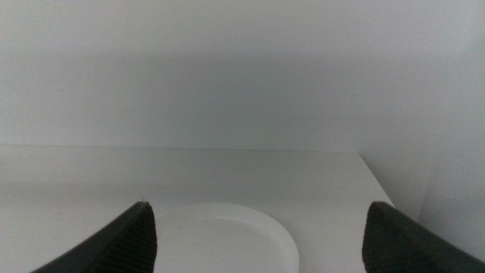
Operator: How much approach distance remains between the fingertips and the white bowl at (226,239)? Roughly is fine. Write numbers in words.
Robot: Twenty-five centimetres.
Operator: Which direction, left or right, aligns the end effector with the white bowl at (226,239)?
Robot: Left.
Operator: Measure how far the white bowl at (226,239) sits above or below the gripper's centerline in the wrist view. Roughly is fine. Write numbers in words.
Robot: Nineteen centimetres down.
